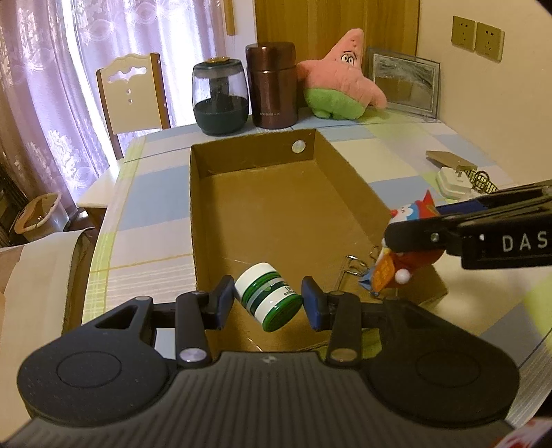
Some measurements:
Input: Report the depth value at the point at 56,161. Report lengths in mm.
Output: 1209 mm
Input: Tell me how far into the scene the point at 241,31 sits, measured from the camera. Report lengths in mm.
Output: 623 mm
Input: Say the depth of the point at 50,193. Report lengths in mm.
Output: 1314 mm
Input: I'm checking: the point at 79,128 further than 700 mm from the camera? Answer yes or no.
Output: yes
Input: depth of the point at 166,37
Report lengths in mm.
Output: 1033 mm
Input: Find the distance between the point at 189,118 and the camera. Report lengths in mm.
Output: 1358 mm
